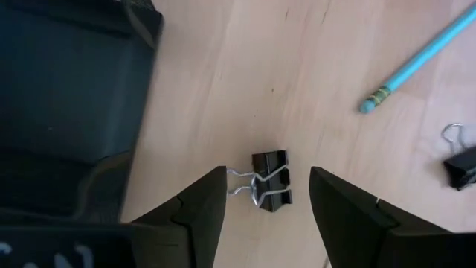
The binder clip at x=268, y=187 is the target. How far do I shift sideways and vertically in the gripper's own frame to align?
right by 0.7 centimeters, down by 2.1 centimeters
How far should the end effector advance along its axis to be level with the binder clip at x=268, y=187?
2.6 centimeters
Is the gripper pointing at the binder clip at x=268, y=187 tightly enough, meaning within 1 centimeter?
no
